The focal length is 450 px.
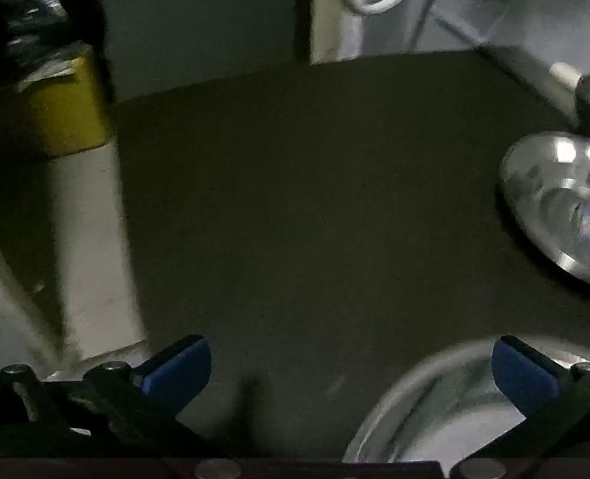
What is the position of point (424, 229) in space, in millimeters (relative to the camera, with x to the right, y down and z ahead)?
(82, -6, 280)

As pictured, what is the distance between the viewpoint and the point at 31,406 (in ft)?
0.253

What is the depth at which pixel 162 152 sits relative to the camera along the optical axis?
0.331 metres

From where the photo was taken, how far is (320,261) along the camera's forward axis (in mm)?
263

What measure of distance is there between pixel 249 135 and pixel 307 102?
0.066m

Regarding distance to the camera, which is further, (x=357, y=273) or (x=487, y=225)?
(x=487, y=225)

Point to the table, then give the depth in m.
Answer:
(316, 191), 0.303 m

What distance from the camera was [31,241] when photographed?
4.104 ft

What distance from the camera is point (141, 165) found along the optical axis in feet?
1.052

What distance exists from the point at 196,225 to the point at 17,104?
1.386m

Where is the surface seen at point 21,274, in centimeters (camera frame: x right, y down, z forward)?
(-62.0, 8.0, 88.0)

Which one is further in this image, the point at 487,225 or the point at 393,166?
the point at 393,166

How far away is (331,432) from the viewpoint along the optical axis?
19.5 centimetres

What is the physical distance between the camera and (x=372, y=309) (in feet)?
0.788

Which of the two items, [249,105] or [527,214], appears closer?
[527,214]

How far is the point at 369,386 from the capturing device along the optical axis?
210 millimetres

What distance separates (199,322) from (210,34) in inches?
35.50

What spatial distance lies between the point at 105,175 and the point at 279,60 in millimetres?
751
